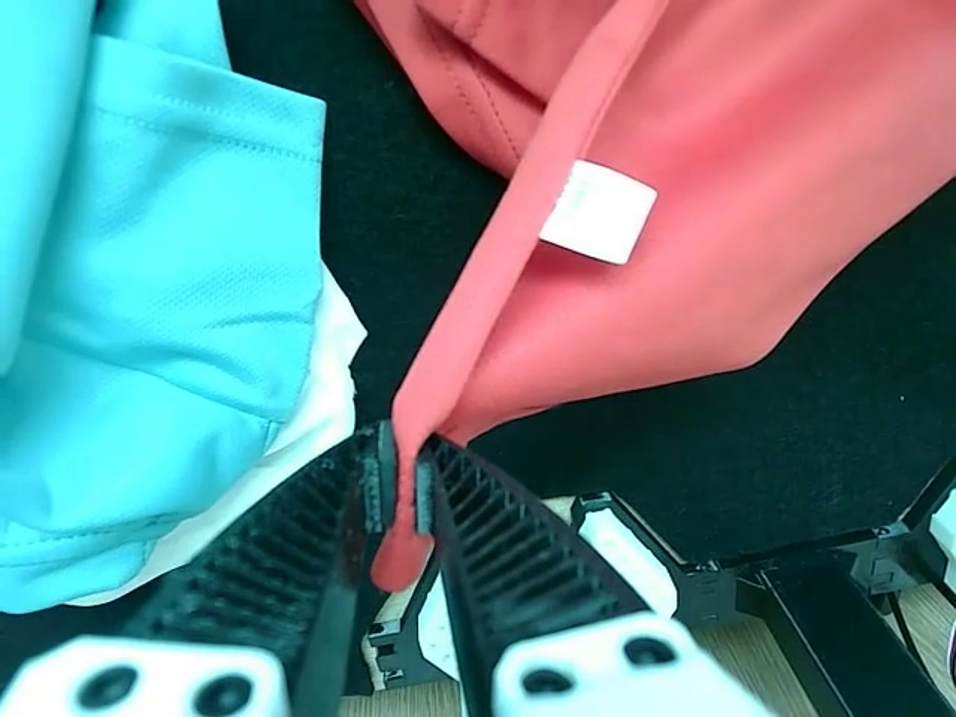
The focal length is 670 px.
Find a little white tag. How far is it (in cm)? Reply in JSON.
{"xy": [596, 209], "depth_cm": 14.5}
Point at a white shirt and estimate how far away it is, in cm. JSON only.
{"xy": [338, 353], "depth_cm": 21.6}
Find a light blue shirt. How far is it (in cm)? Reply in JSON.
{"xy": [136, 269], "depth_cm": 16.8}
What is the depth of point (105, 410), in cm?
18.0
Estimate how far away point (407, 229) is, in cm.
21.1
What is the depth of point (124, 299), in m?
0.168
